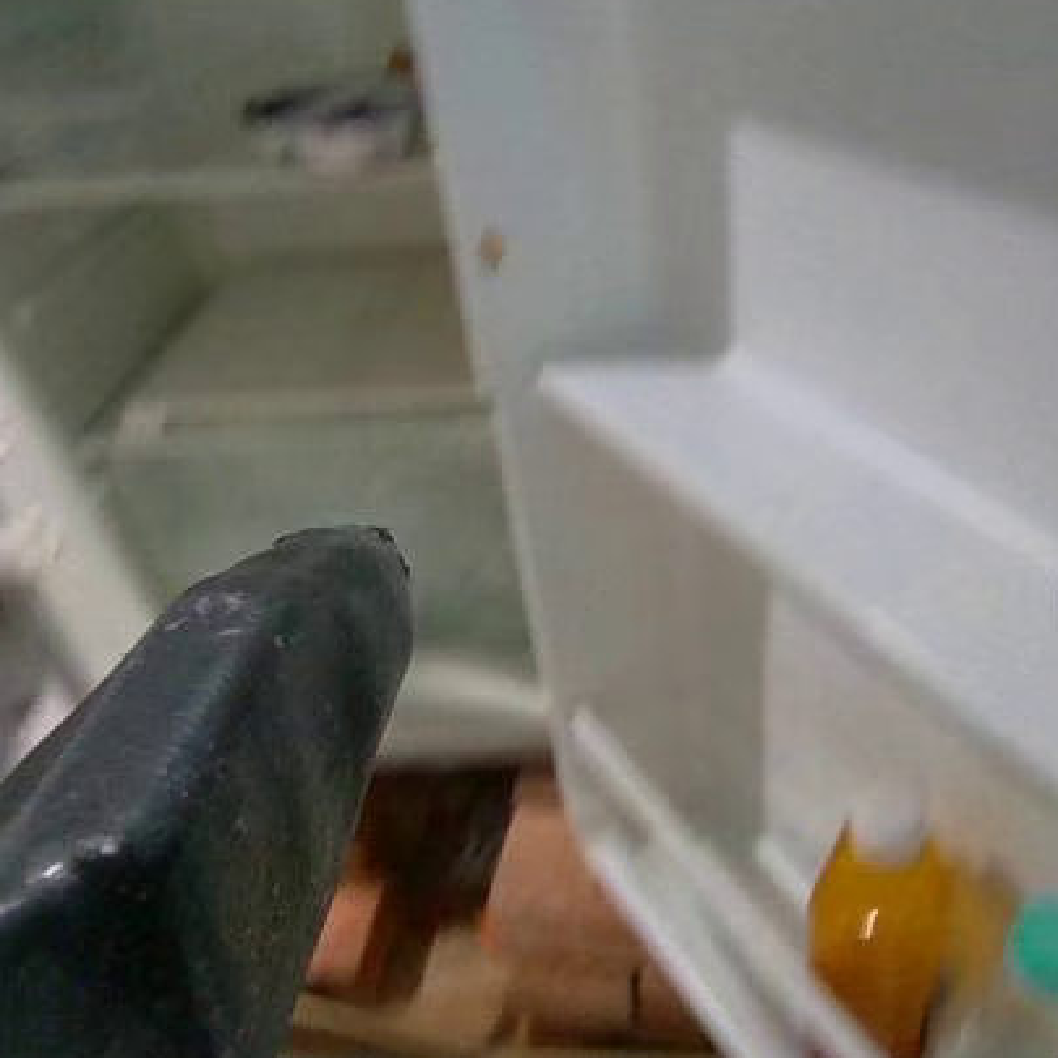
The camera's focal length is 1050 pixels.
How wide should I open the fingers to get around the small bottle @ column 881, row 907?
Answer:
Approximately 5.5 cm.
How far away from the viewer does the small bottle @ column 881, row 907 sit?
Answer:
Approximately 40.1 cm.
